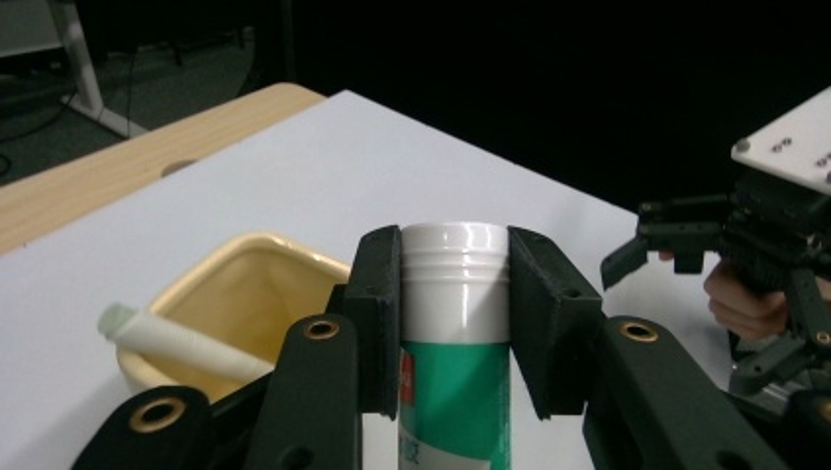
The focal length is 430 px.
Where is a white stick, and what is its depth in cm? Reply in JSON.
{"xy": [146, 333], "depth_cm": 13.4}
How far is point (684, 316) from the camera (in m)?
0.386
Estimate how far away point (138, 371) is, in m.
0.135
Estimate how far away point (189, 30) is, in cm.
208.5
